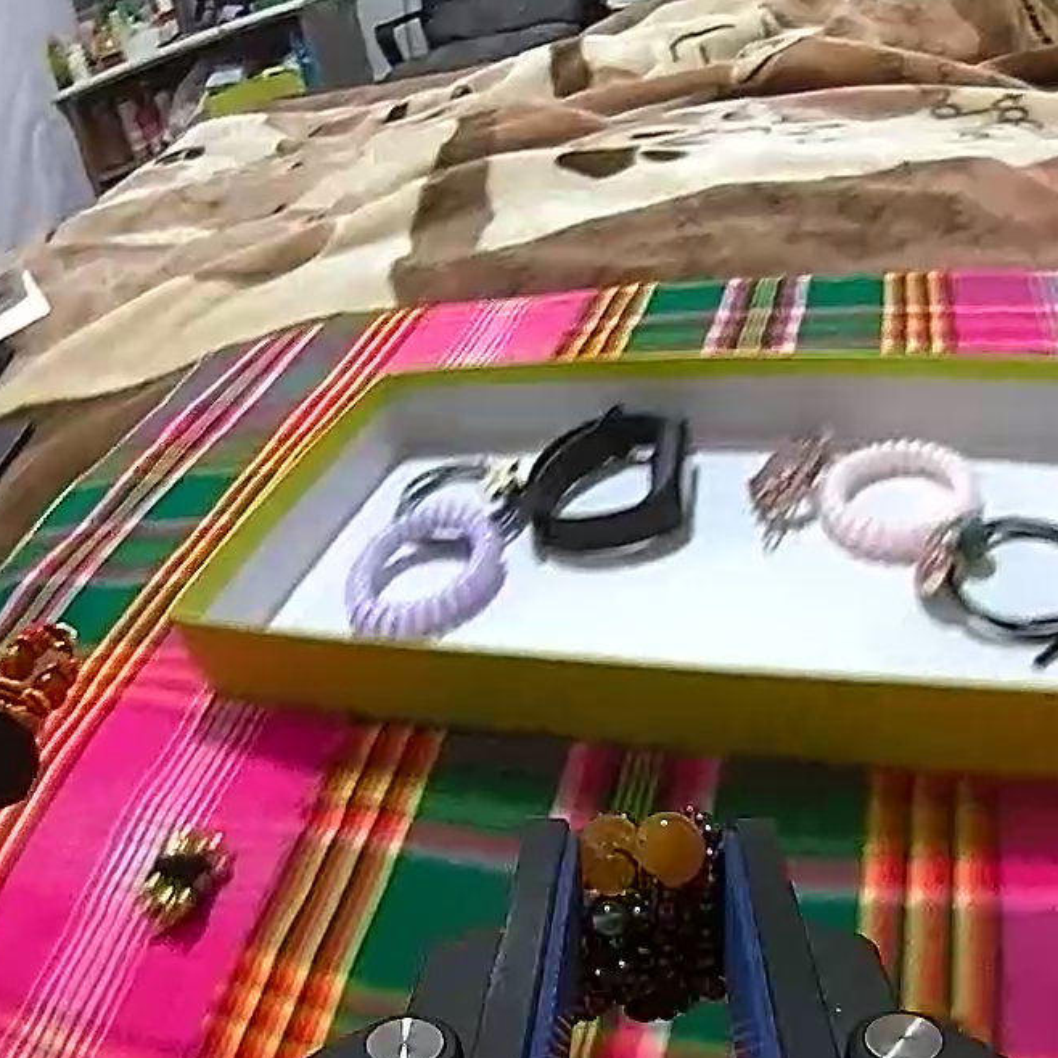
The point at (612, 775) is 0.0 inches above the table.
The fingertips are 3.1 inches off the table.
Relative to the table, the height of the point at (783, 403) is 0.6 inches.
